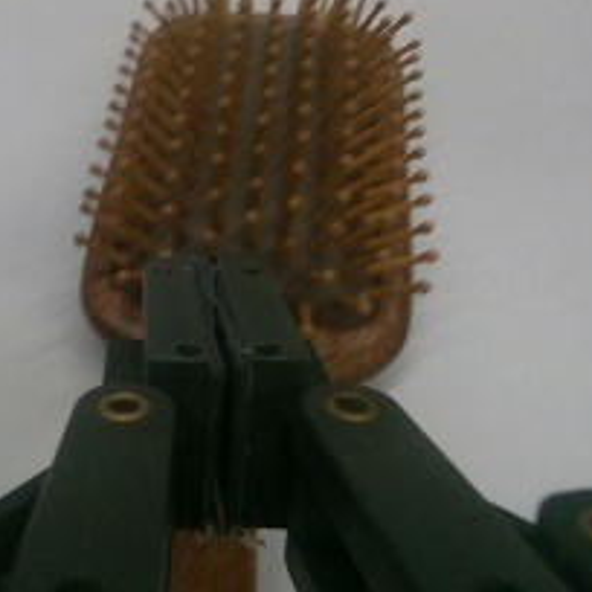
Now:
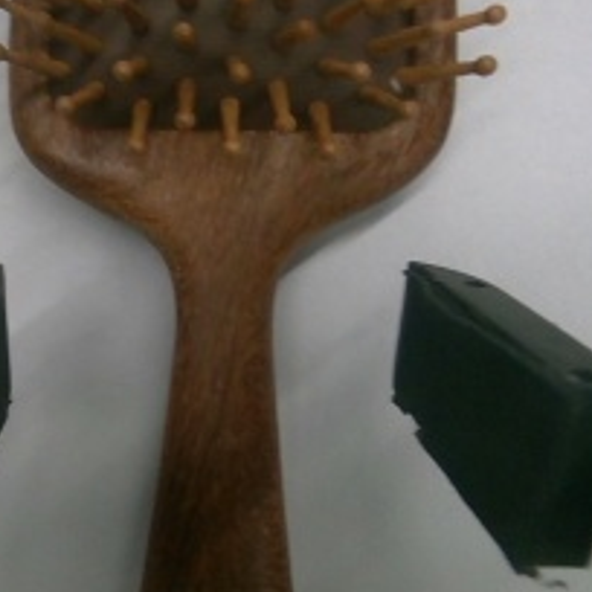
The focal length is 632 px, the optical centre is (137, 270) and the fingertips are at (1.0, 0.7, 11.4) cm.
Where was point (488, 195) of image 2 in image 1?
[446, 400]
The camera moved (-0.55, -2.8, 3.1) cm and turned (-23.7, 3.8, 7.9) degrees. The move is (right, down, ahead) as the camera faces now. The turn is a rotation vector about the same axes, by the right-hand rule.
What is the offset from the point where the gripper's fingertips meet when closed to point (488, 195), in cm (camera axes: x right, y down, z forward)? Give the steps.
Match in image 1: (446, 400)
Lens distortion: small
With the camera's turn undone = (446, 400) rotated by (23.7, -3.8, -7.9) degrees = (396, 95)
Parallax in y = 95 − 195 = -100 px
Pixels from centre = 95 − 270 = -175 px
Depth = (focal length × move down − pixels from centre × move ahead) ÷ parallax = (632 × (-2.8) − (-175) × 3.1) ÷ (-100) = (-1769.6 − (-542.5)) ÷ (-100) = -1227.1 ÷ (-100) = 12.3 cm
Right of the camera = (x − centre x) × depth ÷ focal length = (488 − 137) × 12.3 ÷ 632 = 6.8 cm
Down from the camera = (y − centre y) × depth ÷ focal length = (195 − 270) × 12.3 ÷ 632 = -1.5 cm
Offset = (right, down, depth) − fingertips = (6.8, -1.5, 12.3) − (1.0, 0.7, 11.4) = (5.8, -2.2, 0.9) cm
Would closing now pinch that exact spot? no
